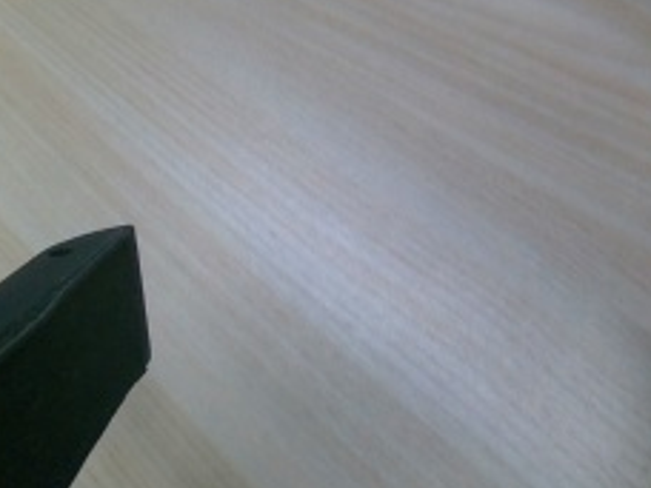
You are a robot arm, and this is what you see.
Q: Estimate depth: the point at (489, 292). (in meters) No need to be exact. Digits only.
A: 0.14
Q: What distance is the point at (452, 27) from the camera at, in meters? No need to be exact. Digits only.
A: 0.18
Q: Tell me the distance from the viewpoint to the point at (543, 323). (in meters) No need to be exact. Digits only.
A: 0.14
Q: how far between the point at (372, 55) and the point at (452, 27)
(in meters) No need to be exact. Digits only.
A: 0.03
